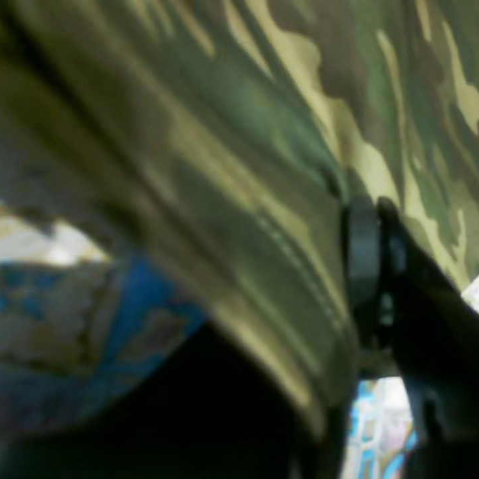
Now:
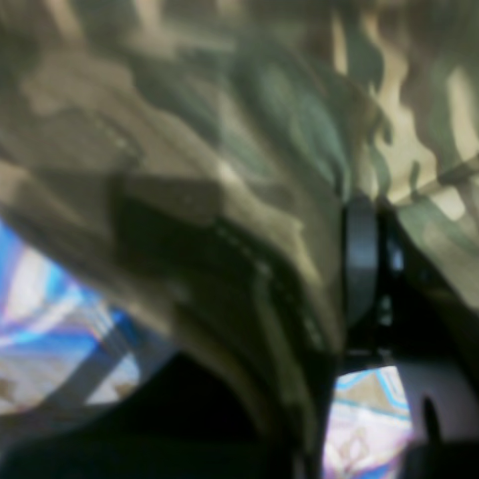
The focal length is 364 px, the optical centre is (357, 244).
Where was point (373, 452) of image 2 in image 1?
out of view
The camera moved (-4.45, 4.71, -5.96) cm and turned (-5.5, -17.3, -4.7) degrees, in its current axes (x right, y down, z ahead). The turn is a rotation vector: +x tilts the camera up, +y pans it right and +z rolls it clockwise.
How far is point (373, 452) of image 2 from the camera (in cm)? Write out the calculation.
Match in image 1: out of view, so can't triangulate
Depth ≈ 15.5 cm
